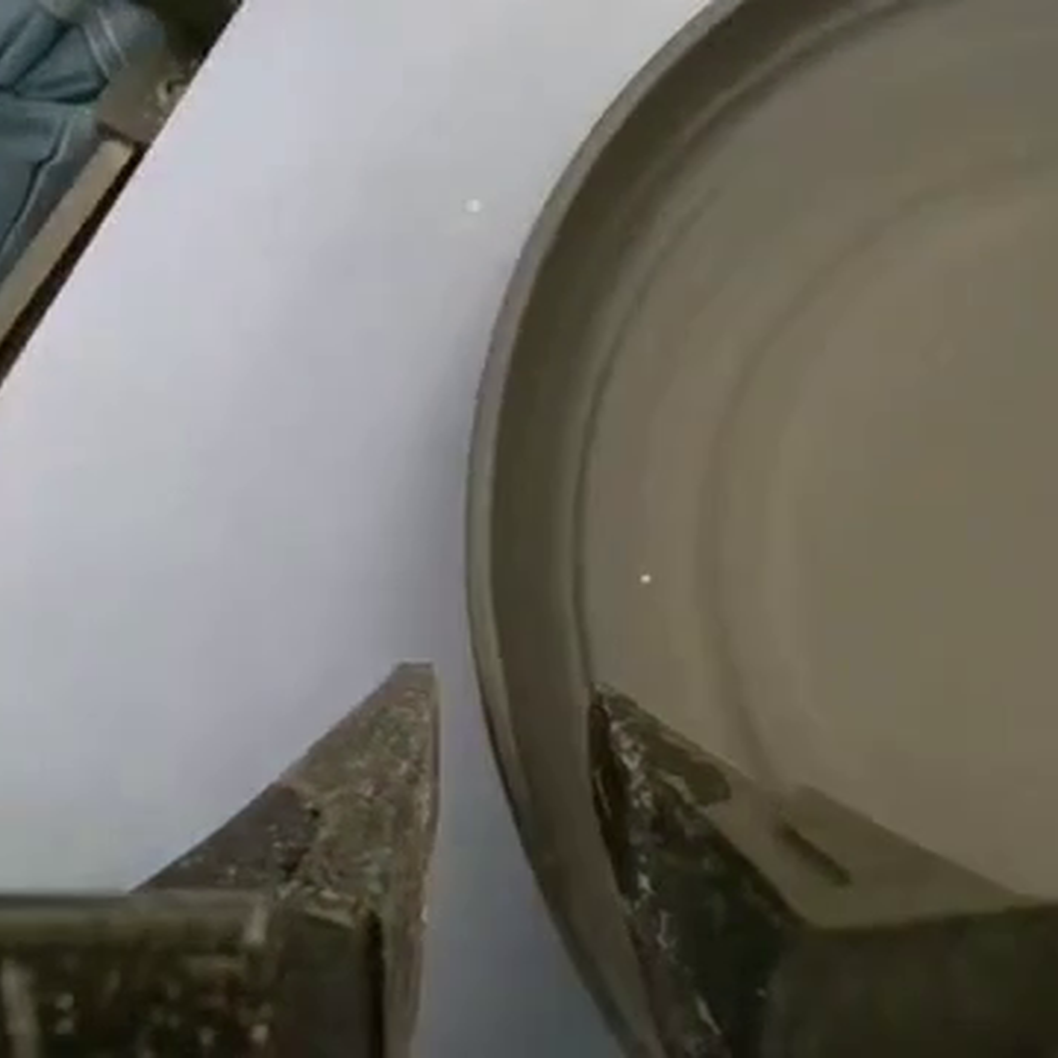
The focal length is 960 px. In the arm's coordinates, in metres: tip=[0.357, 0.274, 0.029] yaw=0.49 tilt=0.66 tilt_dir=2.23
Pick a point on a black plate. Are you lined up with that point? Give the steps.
Black plate: at (909, 504)
Spot straight below the gripper: (498, 697)
Gap right in the image ≈ 0.053 m
Gap up in the image ≈ 0.026 m
Image right, in the arm's axes = (cos(yaw), sin(yaw)) = (cos(0.49), sin(0.49)) = (0.882, 0.471)
Image up, in the arm's axes = (-sin(yaw), cos(yaw)) = (-0.471, 0.882)
Move = gap right × image right + gap up × image up = 0.053 × (0.882, 0.471) + 0.026 × (-0.471, 0.882) = (0.034, 0.048) m
Target = tip + move = (0.357, 0.274) + (0.034, 0.048) = (0.391, 0.322) m
Distance to move = √(0.034² + 0.048²) = 0.059 m
Lined up (within 0.02 m)? 0.059 ≥ 0.02, so no
